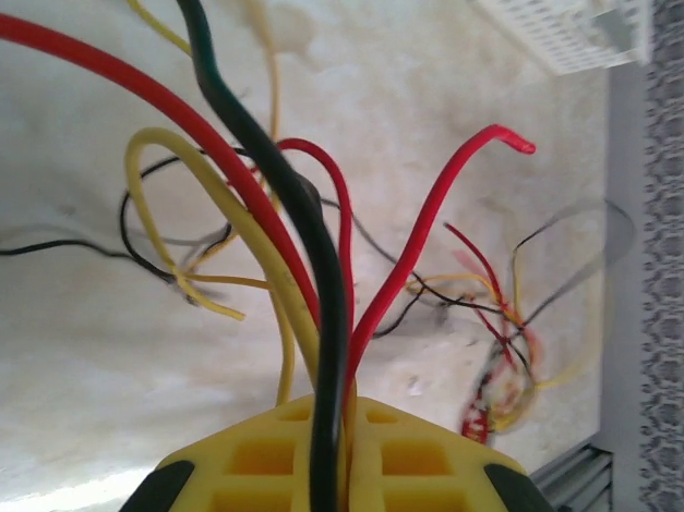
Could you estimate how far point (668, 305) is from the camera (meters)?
0.616 m
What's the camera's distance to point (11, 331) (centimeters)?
12.3 cm
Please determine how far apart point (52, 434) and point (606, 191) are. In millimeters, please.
698 mm
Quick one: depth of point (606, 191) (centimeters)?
62.2 cm
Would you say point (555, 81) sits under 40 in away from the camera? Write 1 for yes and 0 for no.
1
